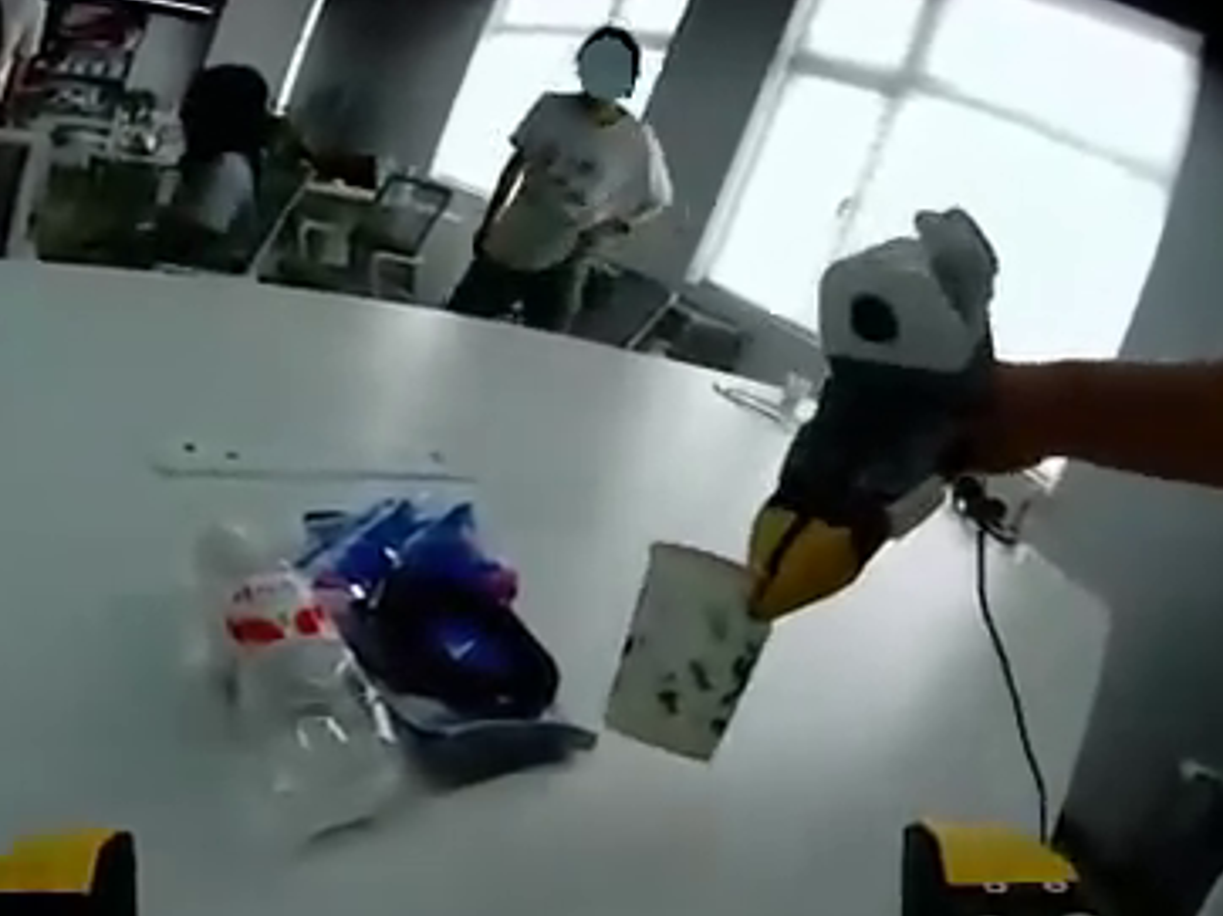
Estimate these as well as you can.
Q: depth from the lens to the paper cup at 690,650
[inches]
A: Around 11.1 inches.
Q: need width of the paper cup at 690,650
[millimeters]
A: Around 54 millimeters.
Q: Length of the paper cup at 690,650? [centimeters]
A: Around 8.3 centimeters.
